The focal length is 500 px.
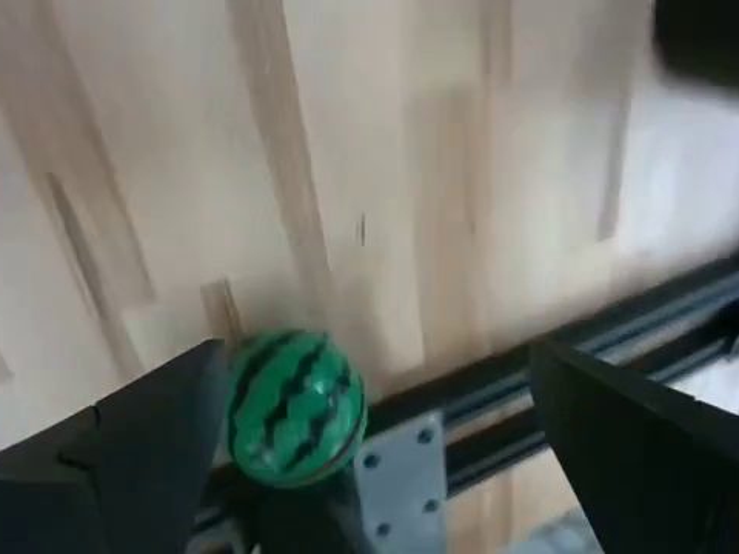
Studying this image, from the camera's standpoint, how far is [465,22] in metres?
0.21

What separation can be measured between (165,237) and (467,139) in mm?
137

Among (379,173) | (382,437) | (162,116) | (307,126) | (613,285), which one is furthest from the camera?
(613,285)

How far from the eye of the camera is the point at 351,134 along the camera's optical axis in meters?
0.20

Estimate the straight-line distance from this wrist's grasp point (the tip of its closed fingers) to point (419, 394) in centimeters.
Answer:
16.8

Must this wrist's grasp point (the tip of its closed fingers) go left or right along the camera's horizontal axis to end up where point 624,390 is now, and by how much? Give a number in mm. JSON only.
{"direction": "right", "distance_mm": 36}

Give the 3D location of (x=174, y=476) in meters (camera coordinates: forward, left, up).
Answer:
(0.075, 0.030, -0.031)

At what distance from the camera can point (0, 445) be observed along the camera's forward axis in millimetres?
191

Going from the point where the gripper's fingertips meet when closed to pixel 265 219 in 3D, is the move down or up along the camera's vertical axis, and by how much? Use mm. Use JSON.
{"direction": "up", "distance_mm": 42}

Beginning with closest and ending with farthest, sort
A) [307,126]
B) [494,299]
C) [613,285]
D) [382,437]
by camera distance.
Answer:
[307,126], [382,437], [494,299], [613,285]

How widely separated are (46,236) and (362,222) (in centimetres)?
12.3

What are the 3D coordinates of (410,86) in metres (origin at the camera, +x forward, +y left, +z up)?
(0.207, -0.017, 0.079)

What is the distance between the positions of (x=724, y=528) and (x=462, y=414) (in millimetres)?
212

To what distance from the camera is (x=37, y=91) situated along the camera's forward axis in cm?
15.2

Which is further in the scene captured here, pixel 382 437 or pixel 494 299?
pixel 494 299

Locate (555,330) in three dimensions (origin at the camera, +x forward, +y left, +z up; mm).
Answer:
(309, -112, -32)

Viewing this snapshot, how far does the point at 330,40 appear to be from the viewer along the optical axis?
0.19 meters

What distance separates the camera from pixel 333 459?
0.619ft

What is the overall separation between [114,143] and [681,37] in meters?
0.25

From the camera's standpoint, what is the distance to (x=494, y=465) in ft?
1.00

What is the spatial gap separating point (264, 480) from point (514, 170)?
0.18 metres

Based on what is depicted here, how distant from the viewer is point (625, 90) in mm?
259

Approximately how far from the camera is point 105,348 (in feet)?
0.64

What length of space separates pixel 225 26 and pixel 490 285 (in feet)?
0.58

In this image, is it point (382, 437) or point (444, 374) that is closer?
point (382, 437)

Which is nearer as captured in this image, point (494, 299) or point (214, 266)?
point (214, 266)

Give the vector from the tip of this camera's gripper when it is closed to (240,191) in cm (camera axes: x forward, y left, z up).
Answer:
(8.4, 5.5, 5.2)
